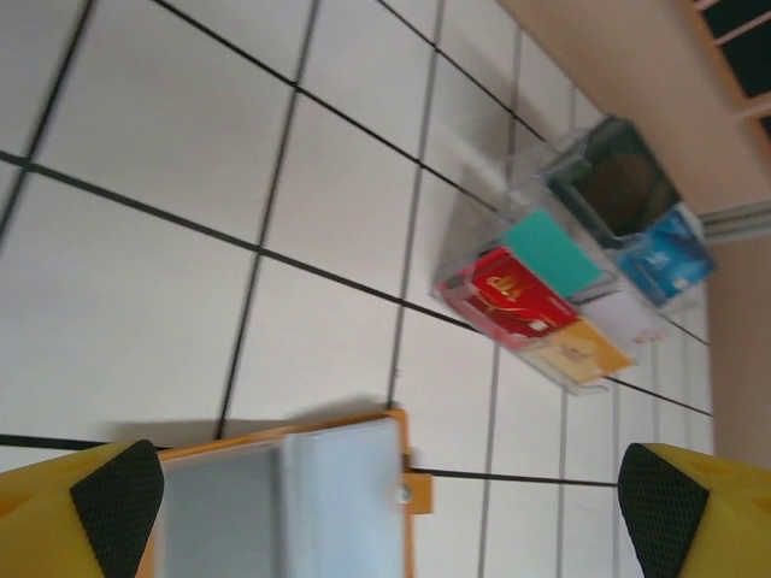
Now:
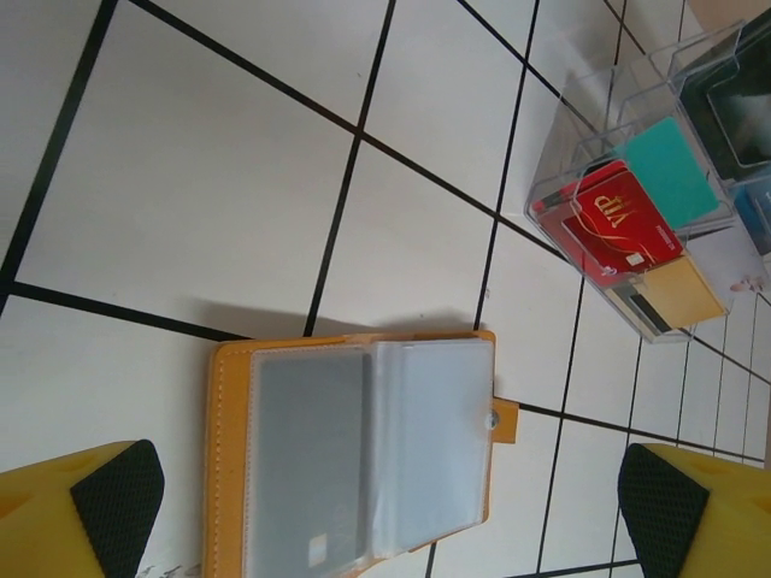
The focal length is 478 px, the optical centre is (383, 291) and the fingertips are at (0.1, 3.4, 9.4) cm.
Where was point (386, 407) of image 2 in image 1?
[297, 495]
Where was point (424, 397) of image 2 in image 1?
[333, 482]
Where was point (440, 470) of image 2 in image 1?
[355, 549]
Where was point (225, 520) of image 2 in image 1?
out of view
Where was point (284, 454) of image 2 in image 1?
[194, 554]
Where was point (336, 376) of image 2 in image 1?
[244, 473]
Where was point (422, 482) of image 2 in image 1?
[339, 563]
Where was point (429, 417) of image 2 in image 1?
[339, 500]
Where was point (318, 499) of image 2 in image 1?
out of view
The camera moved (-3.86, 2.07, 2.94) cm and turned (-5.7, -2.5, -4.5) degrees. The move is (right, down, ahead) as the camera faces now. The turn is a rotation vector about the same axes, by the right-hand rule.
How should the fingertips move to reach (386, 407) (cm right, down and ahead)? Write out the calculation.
Same point in image 1: (297, 495)
Lens distortion: small
With the camera's turn undone = (297, 495) rotated by (5.7, 2.5, 4.5) degrees = (308, 434)
Shift in x = 308 − 386 = -78 px
Pixels from centre = 308 − 383 = -75 px
Depth = (focal length × move right − pixels from centre × move ahead) / shift = (478 × (-3.86) − (-75) × 2.94) / (-78) = (-1845.08 − (-220.5)) / (-78) = -1624.58 / (-78) = 20.8 cm
Right of the camera = (x − centre x) × depth / focal length = (386 − 383) × 20.8 / 478 = 0.1 cm
Down from the camera = (y − centre y) × depth / focal length = (407 − 291) × 20.8 / 478 = 5.0 cm
From the fingertips = (right, down, depth) − fingertips = (0.1, 5.0, 20.8) − (0.1, 3.4, 9.4) = (0.0, 1.6, 11.4) cm
Between the fingers? no
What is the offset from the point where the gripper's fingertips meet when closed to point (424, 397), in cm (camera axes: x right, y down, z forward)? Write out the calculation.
Same point in image 1: (333, 482)
Lens distortion: small
With the camera's turn undone = (333, 482) rotated by (5.7, 2.5, 4.5) degrees = (343, 425)
Shift in x = 343 − 424 = -81 px
Pixels from centre = 343 − 383 = -40 px
Depth = (focal length × move right − pixels from centre × move ahead) / shift = (478 × (-3.86) − (-40) × 2.94) / (-81) = (-1845.08 − (-117.6)) / (-81) = -1727.48 / (-81) = 21.3 cm
Right of the camera = (x − centre x) × depth / focal length = (424 − 383) × 21.3 / 478 = 1.8 cm
Down from the camera = (y − centre y) × depth / focal length = (397 − 291) × 21.3 / 478 = 4.7 cm
From the fingertips = (right, down, depth) − fingertips = (1.8, 4.7, 21.3) − (0.1, 3.4, 9.4) = (1.7, 1.3, 11.9) cm
Between the fingers? no
